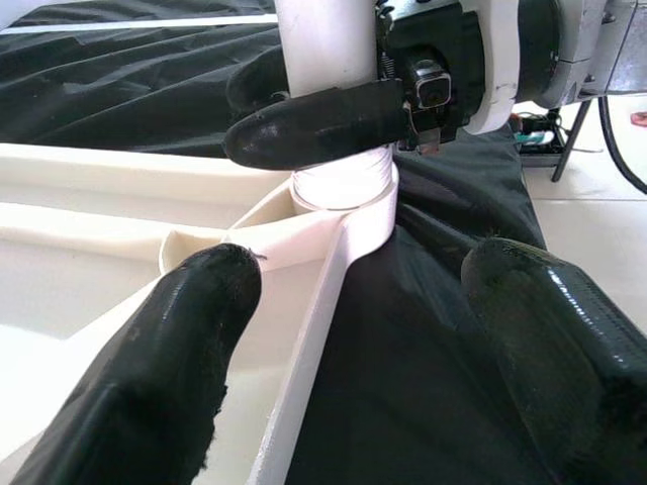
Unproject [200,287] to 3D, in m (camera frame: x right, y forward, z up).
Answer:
(-0.023, 0.074, -0.008)

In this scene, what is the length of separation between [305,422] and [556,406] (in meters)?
0.124

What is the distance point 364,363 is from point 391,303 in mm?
35

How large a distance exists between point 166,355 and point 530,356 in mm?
61

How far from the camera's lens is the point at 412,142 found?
0.152m

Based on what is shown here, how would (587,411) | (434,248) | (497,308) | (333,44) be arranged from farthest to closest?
1. (434,248)
2. (333,44)
3. (497,308)
4. (587,411)

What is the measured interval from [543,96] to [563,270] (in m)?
0.111

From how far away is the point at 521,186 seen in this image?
0.810ft

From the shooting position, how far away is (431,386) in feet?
0.582

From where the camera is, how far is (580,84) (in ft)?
0.488

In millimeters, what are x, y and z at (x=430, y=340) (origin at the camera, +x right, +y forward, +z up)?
(47, 191, -46)

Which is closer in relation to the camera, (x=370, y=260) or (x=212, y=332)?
(x=212, y=332)

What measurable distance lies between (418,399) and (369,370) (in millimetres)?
25

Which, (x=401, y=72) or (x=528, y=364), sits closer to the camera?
(x=528, y=364)

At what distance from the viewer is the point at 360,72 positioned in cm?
14.2

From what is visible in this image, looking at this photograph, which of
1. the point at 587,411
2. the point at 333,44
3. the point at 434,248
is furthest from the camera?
the point at 434,248

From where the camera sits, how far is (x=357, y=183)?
0.182 metres

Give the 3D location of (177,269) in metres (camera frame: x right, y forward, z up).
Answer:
(-0.030, 0.079, -0.005)

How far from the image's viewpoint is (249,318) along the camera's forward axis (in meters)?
0.091

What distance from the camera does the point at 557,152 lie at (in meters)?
0.943

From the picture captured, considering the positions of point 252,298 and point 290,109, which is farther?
point 290,109

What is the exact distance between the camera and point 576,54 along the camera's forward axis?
13.9 centimetres
